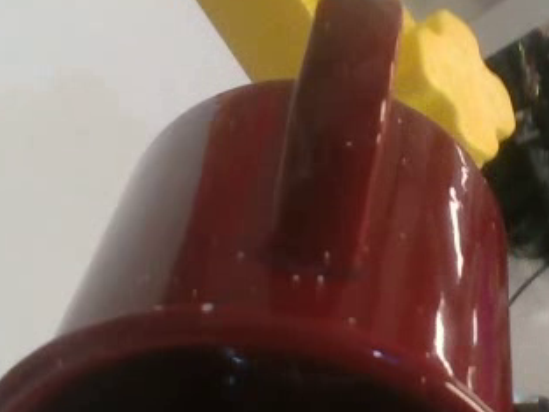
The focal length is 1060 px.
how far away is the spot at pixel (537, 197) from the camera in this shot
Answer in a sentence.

The distance from the camera to the spot at pixel (537, 197) comes out to 1928 millimeters.

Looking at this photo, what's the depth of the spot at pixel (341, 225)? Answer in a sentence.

The depth of the spot at pixel (341, 225) is 141 millimeters.

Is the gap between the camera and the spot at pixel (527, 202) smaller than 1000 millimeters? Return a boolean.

false

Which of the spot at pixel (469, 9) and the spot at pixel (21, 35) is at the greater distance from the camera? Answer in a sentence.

Of the two, the spot at pixel (469, 9) and the spot at pixel (21, 35), the farther is the spot at pixel (469, 9).

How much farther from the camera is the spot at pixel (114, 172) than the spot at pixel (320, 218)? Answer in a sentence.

The difference in camera distance, the spot at pixel (114, 172) minus the spot at pixel (320, 218), is 308 millimeters.

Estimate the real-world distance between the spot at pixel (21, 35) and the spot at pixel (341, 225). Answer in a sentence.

In the real scene, the spot at pixel (21, 35) and the spot at pixel (341, 225) are separated by 331 millimeters, point to point.

